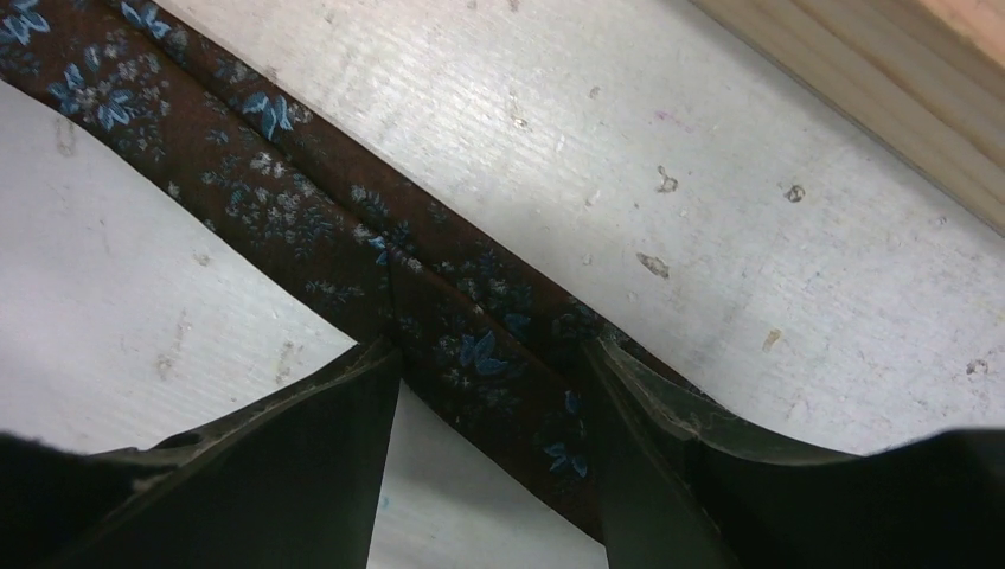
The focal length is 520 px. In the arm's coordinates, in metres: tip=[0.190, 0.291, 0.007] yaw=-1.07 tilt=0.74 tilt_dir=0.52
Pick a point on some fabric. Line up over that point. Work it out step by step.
Fabric: pixel (382, 260)
Spot straight below the gripper: (488, 346)
Gap right in the picture ~ -0.029 m
Gap up in the picture ~ 0.025 m
Picture right, in the arm's axes = (cos(yaw), sin(yaw)) = (cos(-1.07), sin(-1.07)) = (0.480, -0.877)
Picture up, in the arm's axes = (-sin(yaw), cos(yaw)) = (0.877, 0.480)
Move = gap right * picture right + gap up * picture up = -0.029 * (0.480, -0.877) + 0.025 * (0.877, 0.480) = (0.008, 0.037) m
Target = tip + move = (0.190, 0.291) + (0.008, 0.037) = (0.198, 0.328) m
Distance to move = sqrt(0.008**2 + 0.037**2) = 0.038 m
Lined up before moving (within 0.02 m)? 0.038 >= 0.02, so no
